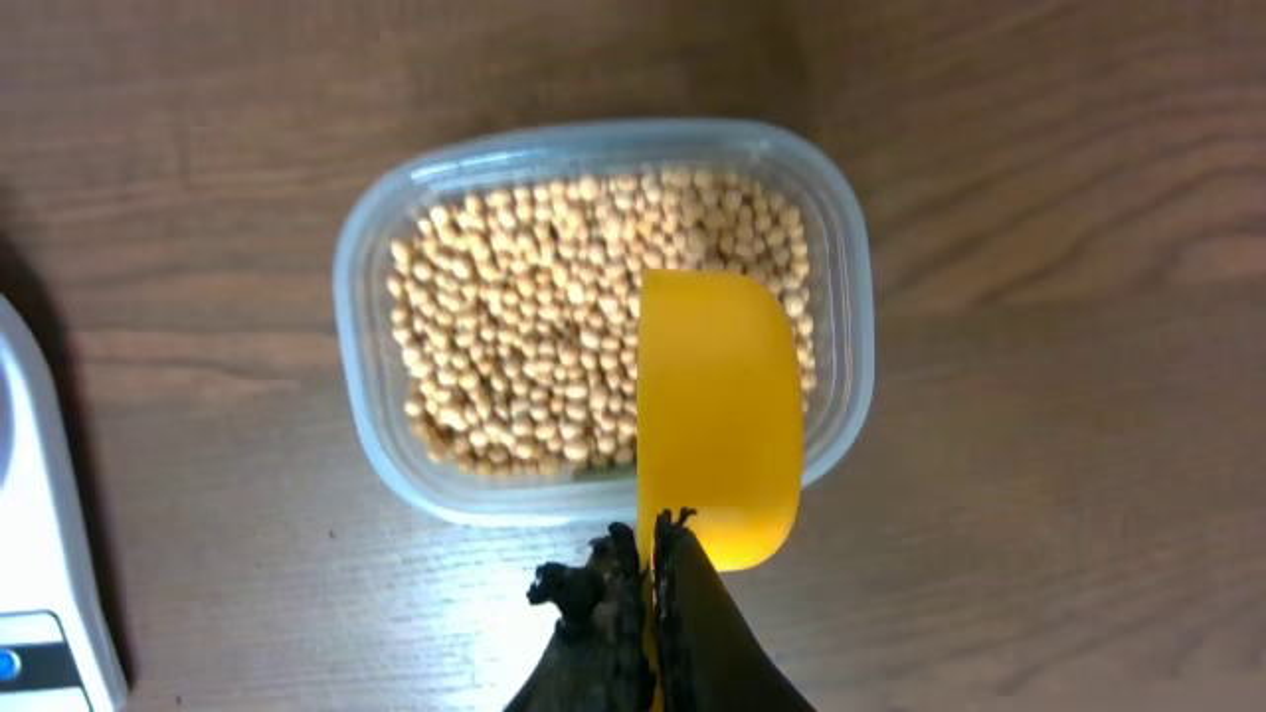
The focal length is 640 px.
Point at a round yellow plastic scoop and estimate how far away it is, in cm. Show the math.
Pixel: (719, 376)
Edge pixels: (639, 421), (802, 421)
Apparent size = 802 - 639 = 163 px
Real size ≈ 3.1 cm
Distance from the camera = focal length * real size / apparent size = 640 * 3.1 / 163 = 12.2 cm
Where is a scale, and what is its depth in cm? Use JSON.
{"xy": [60, 661], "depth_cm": 26.3}
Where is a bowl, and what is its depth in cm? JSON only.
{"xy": [529, 157], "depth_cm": 18.7}
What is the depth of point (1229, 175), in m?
0.26
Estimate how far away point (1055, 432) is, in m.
0.27
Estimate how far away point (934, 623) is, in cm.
28.5
